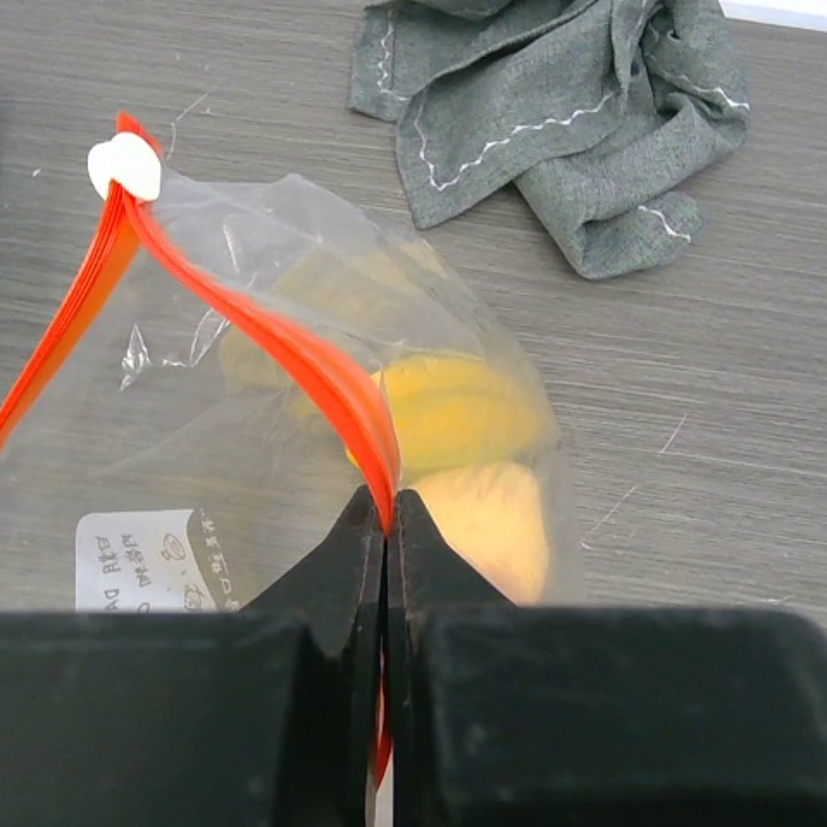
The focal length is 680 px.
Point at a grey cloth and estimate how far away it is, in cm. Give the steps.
Location: (586, 102)
Edge pixels: (397, 139), (743, 139)
Span in the image = 743 - 397 = 346 px
Physical span ≈ 21.1 cm
Distance from the camera = focal length · physical span / span in the image = 680 · 21.1 / 346 = 41.5 cm
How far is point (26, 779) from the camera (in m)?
0.03
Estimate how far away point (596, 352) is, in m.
0.38
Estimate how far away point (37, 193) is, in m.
0.41
